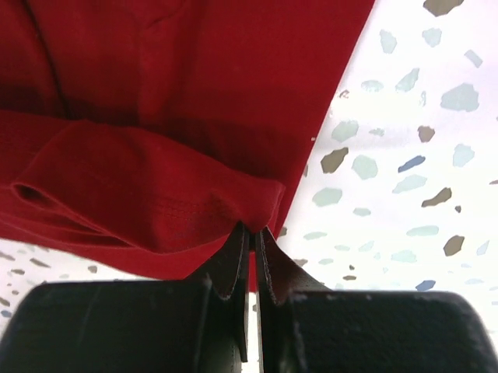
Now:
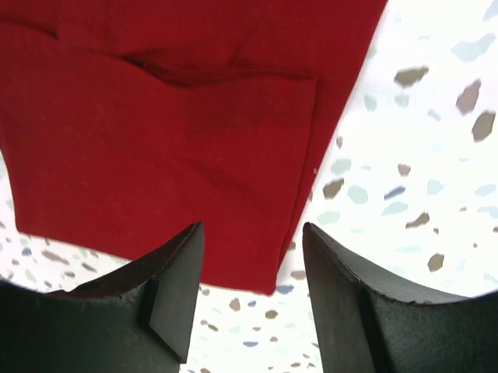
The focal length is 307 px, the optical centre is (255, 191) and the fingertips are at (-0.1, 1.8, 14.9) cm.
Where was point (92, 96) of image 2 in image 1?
out of view
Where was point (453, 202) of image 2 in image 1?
[483, 174]
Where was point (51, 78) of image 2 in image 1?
out of view
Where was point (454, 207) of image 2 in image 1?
[484, 181]
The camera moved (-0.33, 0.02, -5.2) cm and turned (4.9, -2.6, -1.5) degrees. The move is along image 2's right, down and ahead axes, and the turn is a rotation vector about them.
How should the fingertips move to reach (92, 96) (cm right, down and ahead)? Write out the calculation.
Same point in image 1: out of view, so can't triangulate
Estimated depth ≈ 22.1 cm
Right of the camera ≈ -11.9 cm
Down from the camera ≈ -6.9 cm
Offset = (right, down, depth) - fingertips = (-11.9, -6.9, 22.1) - (-0.1, 1.8, 14.9) = (-11.8, -8.7, 7.2) cm
If I closed now, would that point be between the fingertips? no
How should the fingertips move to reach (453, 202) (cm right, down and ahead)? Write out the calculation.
Same point in image 1: (483, 174)
Lens distortion: small
Without the rotation = (483, 174) rotated by (-4.9, 2.6, 1.5) degrees = (505, 207)
Disparity in x = 505 - 453 = 52 px
Pixels from centre = 505 - 255 = 250 px
Depth = (focal length · move right - pixels from centre · move ahead) / disparity = (307 · (-0.33) - 250 · (-5.2)) / 52 = (-101.31 - (-1300)) / 52 = 1198.69 / 52 = 23.1 cm
Right of the camera ≈ 15.1 cm
Down from the camera ≈ 0.8 cm
Offset = (right, down, depth) - fingertips = (15.1, 0.8, 23.1) - (-0.1, 1.8, 14.9) = (15.2, -1.0, 8.2) cm
If I closed now, would that point be between the fingertips? no
